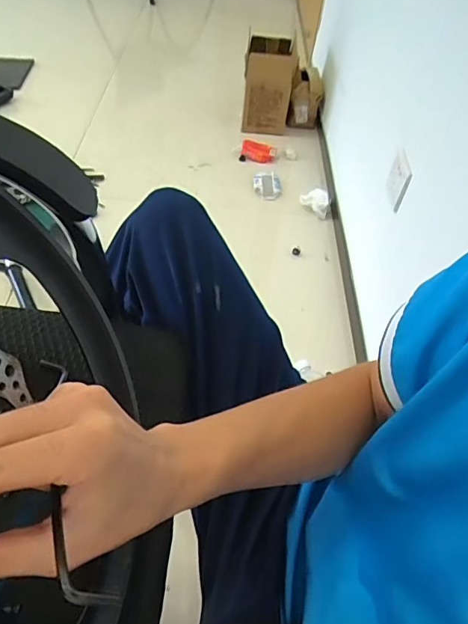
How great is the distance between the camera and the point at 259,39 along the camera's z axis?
158.5 cm

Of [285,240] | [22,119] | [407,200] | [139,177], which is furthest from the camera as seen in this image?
[22,119]

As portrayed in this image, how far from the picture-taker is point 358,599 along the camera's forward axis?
13.39 inches

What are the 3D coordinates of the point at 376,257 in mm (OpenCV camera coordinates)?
(288, -110, 955)

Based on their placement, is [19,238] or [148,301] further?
[148,301]

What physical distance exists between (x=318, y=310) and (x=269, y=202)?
39.5cm

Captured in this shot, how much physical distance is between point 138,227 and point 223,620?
39.5 centimetres

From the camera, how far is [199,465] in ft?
0.90

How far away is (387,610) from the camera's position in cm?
30.4

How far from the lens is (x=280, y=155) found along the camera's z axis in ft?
5.03

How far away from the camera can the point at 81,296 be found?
0.38 m

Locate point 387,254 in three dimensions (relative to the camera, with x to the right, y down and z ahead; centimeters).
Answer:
(30.8, -11.5, 94.7)

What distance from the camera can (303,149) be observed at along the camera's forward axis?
1596mm

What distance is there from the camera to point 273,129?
5.178ft

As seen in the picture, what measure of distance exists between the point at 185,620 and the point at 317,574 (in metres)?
0.45

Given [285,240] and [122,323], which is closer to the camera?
[122,323]

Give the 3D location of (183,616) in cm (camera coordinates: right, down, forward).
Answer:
(-7.7, 46.2, 70.9)

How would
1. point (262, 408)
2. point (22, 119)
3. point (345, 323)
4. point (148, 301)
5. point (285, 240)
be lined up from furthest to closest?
point (22, 119) → point (285, 240) → point (345, 323) → point (148, 301) → point (262, 408)

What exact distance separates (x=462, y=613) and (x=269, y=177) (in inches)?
51.35

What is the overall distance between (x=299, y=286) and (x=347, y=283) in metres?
0.16

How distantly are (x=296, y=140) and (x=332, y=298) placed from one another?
704mm

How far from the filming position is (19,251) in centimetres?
34.7

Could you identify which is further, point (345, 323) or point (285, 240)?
point (285, 240)
